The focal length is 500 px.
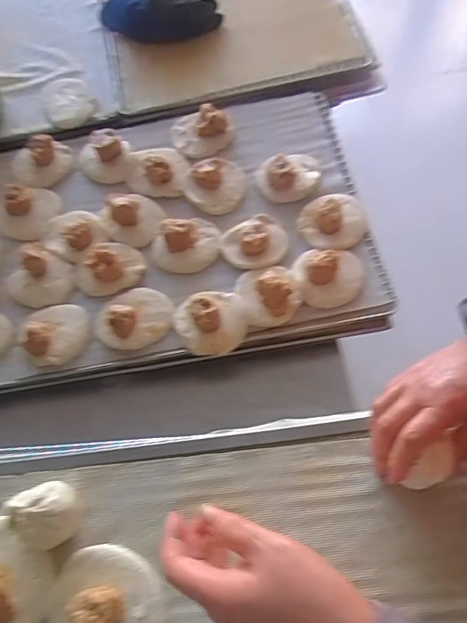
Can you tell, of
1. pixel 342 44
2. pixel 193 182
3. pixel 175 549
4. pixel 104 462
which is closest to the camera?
pixel 175 549

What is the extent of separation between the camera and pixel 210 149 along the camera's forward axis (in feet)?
2.577

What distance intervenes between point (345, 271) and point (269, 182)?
181 mm

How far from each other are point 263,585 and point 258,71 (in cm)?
77.7

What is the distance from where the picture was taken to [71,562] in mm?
415

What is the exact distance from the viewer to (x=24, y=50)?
37.12 inches

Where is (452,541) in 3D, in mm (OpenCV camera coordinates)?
(188, 199, 408)

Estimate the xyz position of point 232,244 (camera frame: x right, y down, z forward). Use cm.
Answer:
(-0.2, -8.4, 67.8)

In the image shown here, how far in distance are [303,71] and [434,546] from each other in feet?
2.322

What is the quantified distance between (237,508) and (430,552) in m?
0.169

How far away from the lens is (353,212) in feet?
2.245

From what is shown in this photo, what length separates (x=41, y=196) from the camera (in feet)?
2.460

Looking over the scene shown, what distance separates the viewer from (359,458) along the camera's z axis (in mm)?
453

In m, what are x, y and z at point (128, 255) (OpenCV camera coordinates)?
(-0.141, -0.071, 0.685)

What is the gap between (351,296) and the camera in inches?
24.70

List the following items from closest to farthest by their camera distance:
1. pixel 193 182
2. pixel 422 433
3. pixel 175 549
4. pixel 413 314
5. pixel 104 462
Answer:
pixel 175 549 < pixel 422 433 < pixel 104 462 < pixel 193 182 < pixel 413 314

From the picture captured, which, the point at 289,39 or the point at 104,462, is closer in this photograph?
the point at 104,462

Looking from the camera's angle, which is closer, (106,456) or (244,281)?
(106,456)

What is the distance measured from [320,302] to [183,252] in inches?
7.67

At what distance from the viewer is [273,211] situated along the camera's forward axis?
0.708 metres

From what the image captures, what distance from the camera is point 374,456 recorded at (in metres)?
0.432

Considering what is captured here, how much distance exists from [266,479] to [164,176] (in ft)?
1.539

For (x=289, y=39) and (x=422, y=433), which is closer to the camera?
(x=422, y=433)
